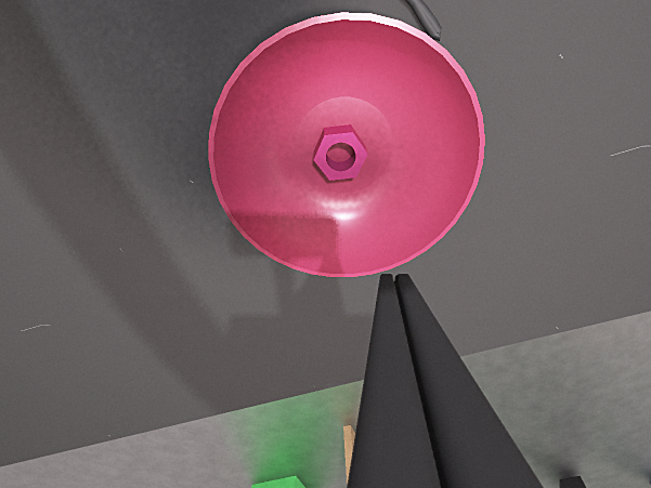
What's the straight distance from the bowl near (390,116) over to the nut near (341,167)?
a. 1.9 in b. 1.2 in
a
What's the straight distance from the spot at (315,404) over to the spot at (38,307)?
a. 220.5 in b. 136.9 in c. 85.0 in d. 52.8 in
d
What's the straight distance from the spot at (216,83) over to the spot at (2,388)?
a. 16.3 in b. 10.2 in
a
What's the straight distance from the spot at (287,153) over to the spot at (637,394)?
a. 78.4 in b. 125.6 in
a
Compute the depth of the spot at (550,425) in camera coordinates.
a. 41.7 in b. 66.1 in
b
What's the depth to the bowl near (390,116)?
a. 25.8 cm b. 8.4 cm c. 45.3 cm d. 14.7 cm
a
